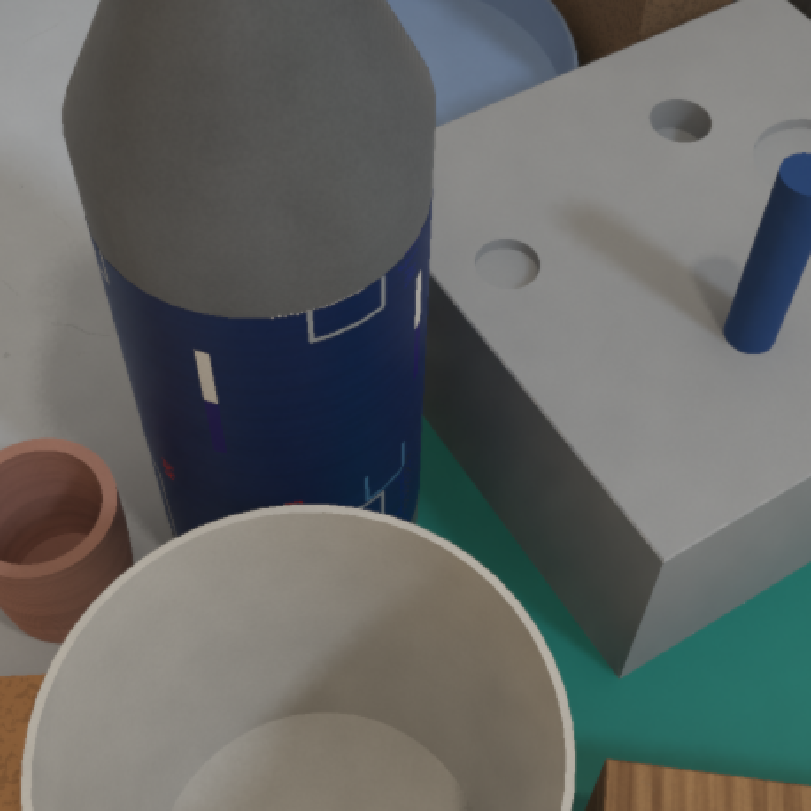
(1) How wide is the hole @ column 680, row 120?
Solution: approx. 1.7 centimeters
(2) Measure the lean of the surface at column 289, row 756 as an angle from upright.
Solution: approx. 90°
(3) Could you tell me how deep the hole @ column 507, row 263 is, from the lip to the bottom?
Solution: approx. 0.4 centimeters
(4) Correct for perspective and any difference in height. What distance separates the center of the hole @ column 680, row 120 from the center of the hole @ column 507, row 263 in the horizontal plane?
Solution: approx. 7.2 centimeters
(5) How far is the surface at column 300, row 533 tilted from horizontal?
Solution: approx. 90°
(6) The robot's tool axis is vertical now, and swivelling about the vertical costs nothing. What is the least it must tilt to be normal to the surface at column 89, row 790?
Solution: approx. 86°
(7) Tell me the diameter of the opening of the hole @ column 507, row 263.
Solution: approx. 1.6 centimeters
